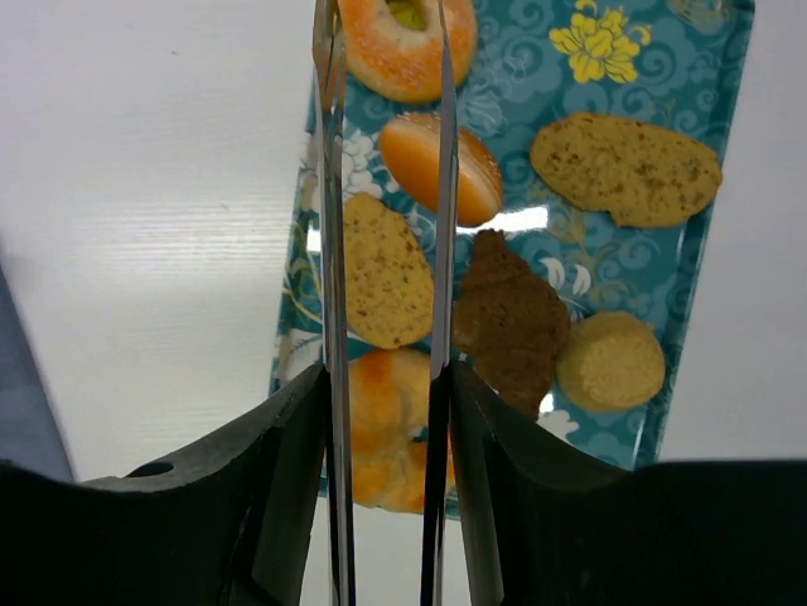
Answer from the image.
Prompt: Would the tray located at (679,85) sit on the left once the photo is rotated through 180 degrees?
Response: yes

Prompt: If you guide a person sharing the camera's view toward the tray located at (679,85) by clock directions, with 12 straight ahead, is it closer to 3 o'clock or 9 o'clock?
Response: 3 o'clock

